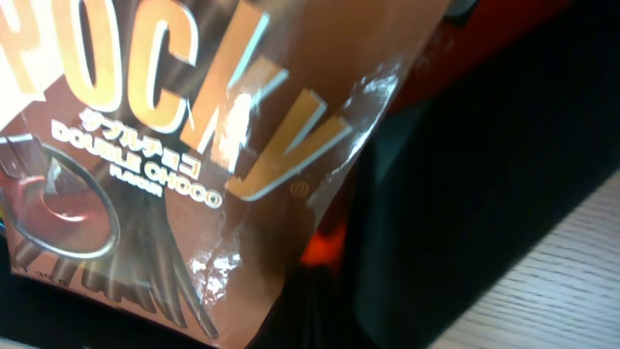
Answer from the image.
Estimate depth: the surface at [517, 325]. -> Approx. 183 mm
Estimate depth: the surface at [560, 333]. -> Approx. 185 mm
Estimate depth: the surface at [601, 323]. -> Approx. 178 mm
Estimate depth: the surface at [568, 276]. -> Approx. 164 mm
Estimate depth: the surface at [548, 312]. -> Approx. 177 mm
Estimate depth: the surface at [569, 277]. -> Approx. 164 mm
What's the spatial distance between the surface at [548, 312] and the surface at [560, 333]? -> Approx. 21 mm
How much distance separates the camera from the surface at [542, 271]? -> Approx. 164 mm
